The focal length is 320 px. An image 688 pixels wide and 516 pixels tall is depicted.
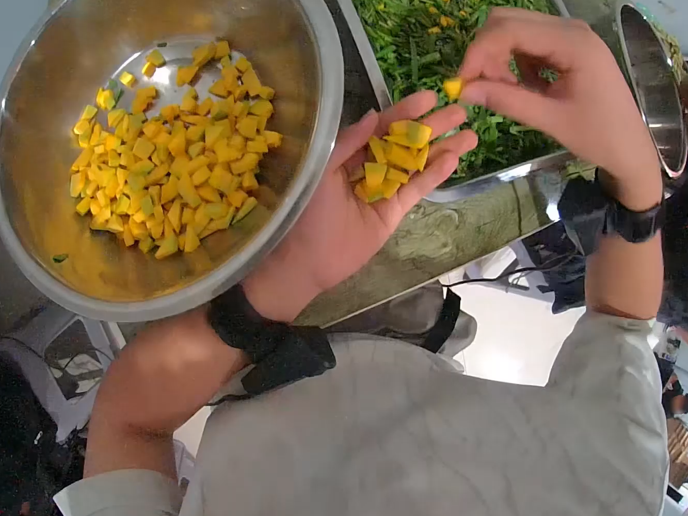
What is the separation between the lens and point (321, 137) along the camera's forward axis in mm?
173

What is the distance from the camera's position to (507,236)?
34.7cm

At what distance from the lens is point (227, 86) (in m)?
0.239

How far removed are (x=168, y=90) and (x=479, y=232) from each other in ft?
1.165

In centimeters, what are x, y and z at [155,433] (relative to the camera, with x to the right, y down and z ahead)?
(-15.4, 14.2, 19.6)

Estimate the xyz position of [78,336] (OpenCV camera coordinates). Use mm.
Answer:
(-248, 71, 213)

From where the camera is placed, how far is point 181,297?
0.169 metres

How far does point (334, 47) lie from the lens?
162mm

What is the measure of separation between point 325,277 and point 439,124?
139 mm

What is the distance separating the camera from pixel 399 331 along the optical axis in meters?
0.410

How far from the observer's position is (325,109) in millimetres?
170

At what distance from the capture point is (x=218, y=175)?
8.92 inches

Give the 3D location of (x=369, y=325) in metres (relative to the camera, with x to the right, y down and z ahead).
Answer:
(0.034, 0.088, 0.407)

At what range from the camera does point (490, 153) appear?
28.7 centimetres
